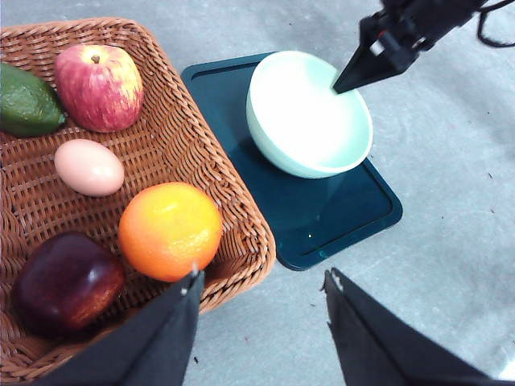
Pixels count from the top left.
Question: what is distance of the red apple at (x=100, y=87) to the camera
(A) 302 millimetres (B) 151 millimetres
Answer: (A)

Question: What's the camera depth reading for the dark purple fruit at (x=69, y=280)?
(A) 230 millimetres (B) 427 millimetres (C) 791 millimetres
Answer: (A)

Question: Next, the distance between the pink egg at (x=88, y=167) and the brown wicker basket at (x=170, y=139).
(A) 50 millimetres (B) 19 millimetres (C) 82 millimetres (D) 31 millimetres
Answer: (C)

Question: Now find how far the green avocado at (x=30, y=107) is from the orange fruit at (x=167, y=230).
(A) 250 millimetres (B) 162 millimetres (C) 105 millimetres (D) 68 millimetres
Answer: (B)

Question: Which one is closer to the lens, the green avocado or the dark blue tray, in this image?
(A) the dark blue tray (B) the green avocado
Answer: (B)

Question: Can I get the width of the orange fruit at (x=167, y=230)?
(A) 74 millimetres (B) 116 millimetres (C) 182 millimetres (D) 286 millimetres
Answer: (A)

